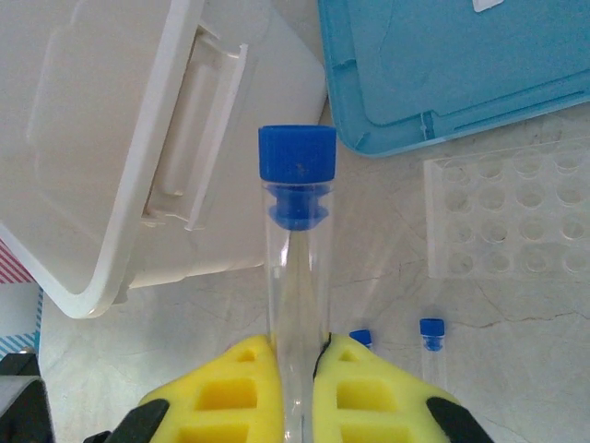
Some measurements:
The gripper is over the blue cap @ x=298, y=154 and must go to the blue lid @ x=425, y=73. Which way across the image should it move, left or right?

right

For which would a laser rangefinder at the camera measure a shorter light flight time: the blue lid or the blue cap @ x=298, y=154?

the blue cap

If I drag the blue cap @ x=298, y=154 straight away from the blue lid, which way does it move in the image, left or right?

left

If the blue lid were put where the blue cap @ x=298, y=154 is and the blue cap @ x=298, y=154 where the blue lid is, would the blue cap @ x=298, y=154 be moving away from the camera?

yes

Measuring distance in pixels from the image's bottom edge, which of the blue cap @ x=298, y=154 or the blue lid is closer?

the blue cap

